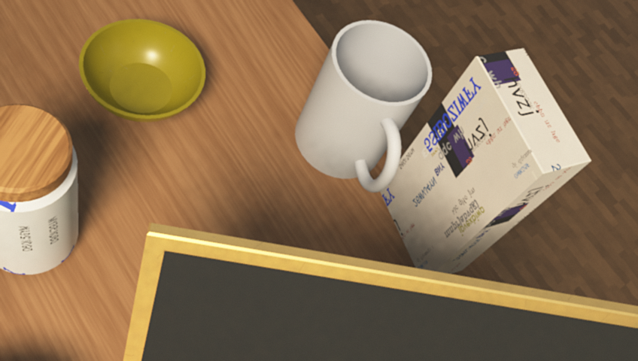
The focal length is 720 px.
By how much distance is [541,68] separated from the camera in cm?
207.3

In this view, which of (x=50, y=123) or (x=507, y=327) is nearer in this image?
(x=507, y=327)

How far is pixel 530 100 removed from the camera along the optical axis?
1.453ft

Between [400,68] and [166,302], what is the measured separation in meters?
0.296

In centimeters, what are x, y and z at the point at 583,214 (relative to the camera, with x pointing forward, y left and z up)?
(185.3, -68.0, -8.8)

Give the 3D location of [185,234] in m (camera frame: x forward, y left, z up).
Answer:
(0.326, 0.060, -0.024)

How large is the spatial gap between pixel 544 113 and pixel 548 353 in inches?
5.68

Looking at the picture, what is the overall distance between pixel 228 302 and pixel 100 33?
11.76 inches

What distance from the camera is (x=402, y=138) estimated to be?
1.809m

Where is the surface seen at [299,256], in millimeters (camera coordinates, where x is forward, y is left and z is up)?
(336, 9, -35)

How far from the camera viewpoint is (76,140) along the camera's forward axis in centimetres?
54.3

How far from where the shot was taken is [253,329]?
1.198 ft

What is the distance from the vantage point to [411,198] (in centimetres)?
55.4

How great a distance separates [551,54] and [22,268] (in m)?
1.913

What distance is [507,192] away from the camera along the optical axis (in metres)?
0.450

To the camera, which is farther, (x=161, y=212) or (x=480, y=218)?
(x=161, y=212)

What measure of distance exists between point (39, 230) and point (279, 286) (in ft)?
0.559

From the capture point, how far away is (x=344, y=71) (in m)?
0.586

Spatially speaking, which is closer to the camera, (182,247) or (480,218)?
(182,247)

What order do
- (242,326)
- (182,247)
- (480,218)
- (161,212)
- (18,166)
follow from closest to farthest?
(182,247)
(242,326)
(18,166)
(480,218)
(161,212)

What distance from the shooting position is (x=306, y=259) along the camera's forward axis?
0.336 metres

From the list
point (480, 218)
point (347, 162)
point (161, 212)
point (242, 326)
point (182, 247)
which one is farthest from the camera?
point (347, 162)

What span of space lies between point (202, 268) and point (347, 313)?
7.7 centimetres
